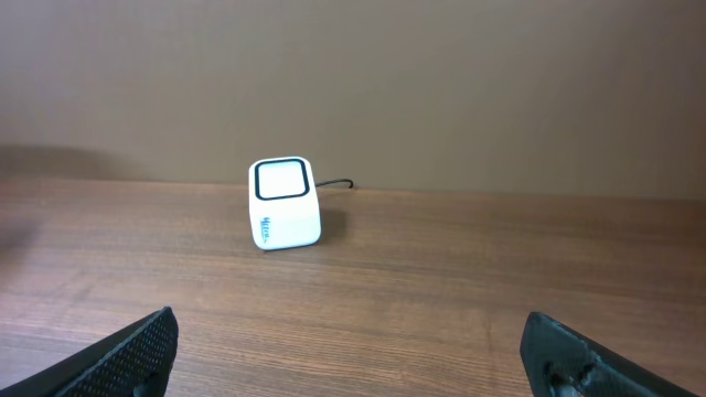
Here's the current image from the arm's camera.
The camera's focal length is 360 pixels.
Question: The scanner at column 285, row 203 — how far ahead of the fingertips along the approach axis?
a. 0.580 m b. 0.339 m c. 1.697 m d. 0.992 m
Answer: b.

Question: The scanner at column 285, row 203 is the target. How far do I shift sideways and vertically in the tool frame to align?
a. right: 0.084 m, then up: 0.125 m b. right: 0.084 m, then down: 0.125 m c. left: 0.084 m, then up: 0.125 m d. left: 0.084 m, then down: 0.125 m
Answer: d.

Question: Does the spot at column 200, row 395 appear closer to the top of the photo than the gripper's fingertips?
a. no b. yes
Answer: a.

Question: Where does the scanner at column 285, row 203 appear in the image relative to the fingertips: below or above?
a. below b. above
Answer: b.

